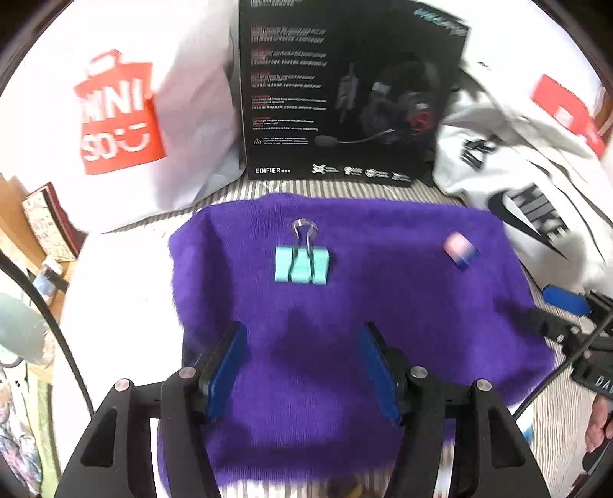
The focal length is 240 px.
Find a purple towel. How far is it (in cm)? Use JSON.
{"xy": [303, 415], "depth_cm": 14.2}
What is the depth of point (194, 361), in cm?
12.9
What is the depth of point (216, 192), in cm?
25.0
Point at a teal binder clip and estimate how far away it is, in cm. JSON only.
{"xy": [299, 263], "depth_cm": 18.6}
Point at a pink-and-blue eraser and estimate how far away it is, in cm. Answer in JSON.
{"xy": [456, 246], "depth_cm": 20.8}
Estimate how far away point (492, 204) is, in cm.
21.2
